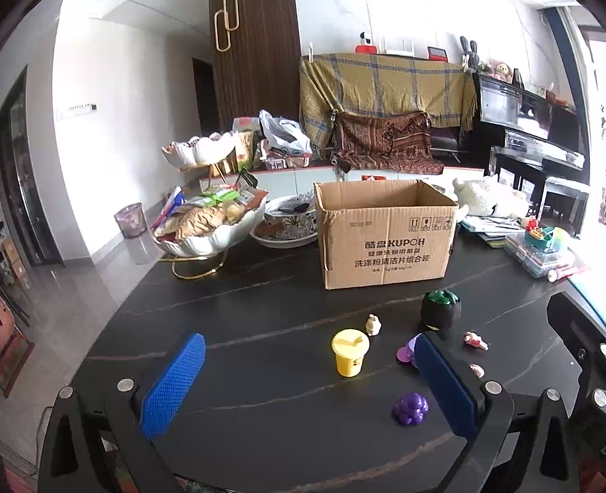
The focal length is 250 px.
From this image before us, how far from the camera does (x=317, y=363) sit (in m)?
0.308

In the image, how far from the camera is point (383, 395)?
0.252 m

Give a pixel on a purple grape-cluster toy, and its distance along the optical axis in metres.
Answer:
(410,408), 0.209 metres

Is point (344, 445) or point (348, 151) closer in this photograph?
point (344, 445)

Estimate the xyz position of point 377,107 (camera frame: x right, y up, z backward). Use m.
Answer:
(0.489, 0.941, -1.439)

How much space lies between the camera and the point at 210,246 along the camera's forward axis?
0.455m

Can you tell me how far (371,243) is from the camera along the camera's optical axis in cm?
38.5

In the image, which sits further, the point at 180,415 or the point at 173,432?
the point at 180,415

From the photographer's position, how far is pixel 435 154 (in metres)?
1.561

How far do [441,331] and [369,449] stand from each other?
20.7 cm

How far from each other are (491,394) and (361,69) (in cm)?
179.4

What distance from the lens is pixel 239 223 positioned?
462 millimetres

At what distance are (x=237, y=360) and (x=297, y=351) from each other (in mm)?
87

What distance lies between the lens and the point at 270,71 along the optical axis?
1503 millimetres

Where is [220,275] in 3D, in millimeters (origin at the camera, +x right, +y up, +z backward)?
(-178, -61, -514)

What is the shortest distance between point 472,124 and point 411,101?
0.488 m

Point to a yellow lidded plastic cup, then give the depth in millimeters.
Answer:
(349, 351), 258 millimeters

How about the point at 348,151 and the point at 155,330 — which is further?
the point at 348,151

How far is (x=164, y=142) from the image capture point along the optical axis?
2598 mm
